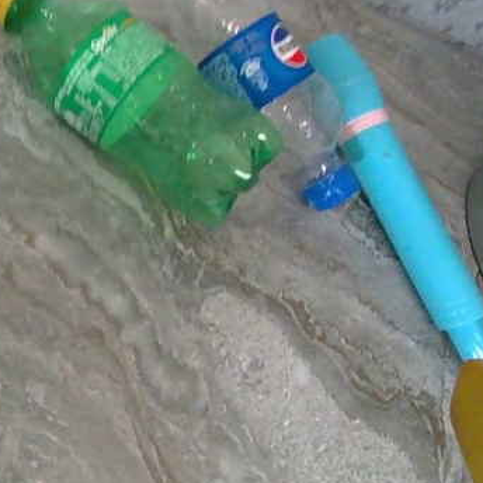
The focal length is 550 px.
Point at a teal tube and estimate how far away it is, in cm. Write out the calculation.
Location: (409, 218)
Edges: (378, 215), (425, 191)
Span in pixels = sqrt((425 - 378)^2 + (215 - 191)^2) = 53 px
Actual span ≈ 3.2 cm
Depth = focal length * actual span / span in pixels = 550 * 3.2 / 53 = 33.2 cm
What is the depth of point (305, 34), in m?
0.429
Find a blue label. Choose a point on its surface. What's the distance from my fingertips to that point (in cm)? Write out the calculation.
Where the fingertips would meet: at (173, 394), depth ≈ 9.3 cm
Blue label: at (260, 63), depth ≈ 29.7 cm
Forward = object depth - fingertip depth = 29.7 - 9.3 = 20.4 cm
Right of the fingertips ≈ 5.0 cm
Down from the fingertips ≈ -10.2 cm
Total distance = sqrt(forward^2 + right^2 + down^2) = sqrt(20.4^2 + 5.0^2 + (-10.2)^2) = 23.3 cm
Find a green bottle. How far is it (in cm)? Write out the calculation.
Location: (110, 75)
Edges: (80, 134), (161, 33)
Span in pixels = sqrt((161 - 80)^2 + (134 - 33)^2) = 129 px
Actual span ≈ 6.0 cm
Depth = focal length * actual span / span in pixels = 550 * 6.0 / 129 = 25.6 cm
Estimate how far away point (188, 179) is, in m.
0.247
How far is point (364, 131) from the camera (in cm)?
35.1
